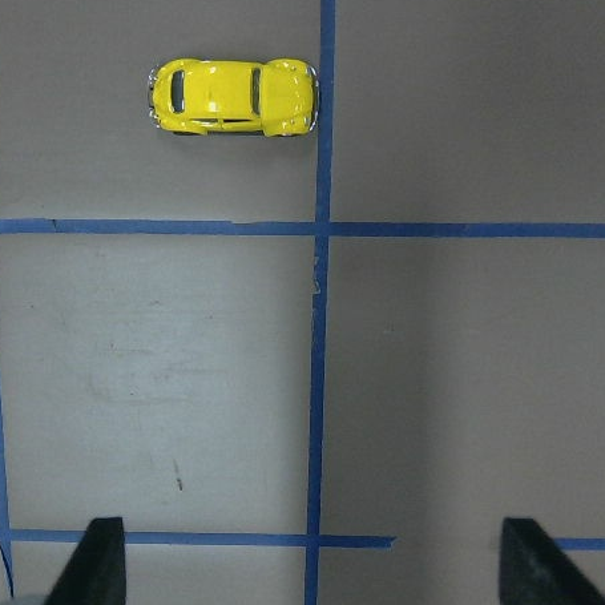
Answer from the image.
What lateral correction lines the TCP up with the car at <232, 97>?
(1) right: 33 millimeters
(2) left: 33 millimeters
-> (2) left: 33 millimeters
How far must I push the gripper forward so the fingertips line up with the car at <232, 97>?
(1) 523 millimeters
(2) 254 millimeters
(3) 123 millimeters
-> (2) 254 millimeters
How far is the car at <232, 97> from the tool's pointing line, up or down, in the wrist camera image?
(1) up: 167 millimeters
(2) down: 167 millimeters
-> (1) up: 167 millimeters
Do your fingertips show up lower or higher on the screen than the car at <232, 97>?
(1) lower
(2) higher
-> (1) lower
